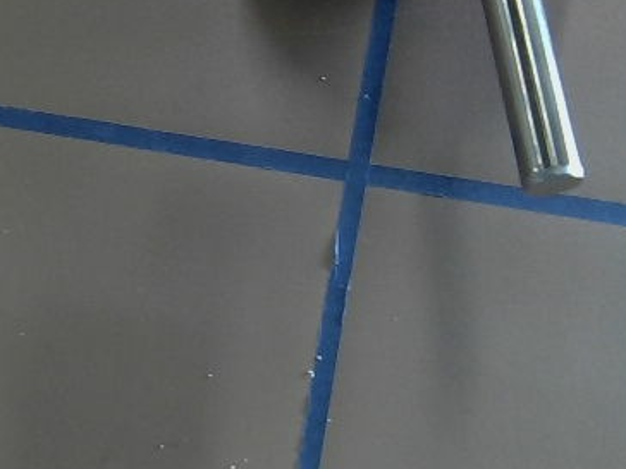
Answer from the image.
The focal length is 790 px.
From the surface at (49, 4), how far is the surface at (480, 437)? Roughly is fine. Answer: It comes to 29 centimeters.
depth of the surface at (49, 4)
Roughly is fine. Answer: Looks like 38 centimeters.
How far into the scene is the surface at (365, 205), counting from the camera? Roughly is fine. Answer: Estimated at 38 centimeters.
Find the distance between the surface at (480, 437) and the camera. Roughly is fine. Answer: About 36 centimeters.
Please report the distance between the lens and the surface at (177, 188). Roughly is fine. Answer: Somewhere near 37 centimeters.
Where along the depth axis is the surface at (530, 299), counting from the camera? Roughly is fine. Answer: It's roughly 37 centimeters from the lens.
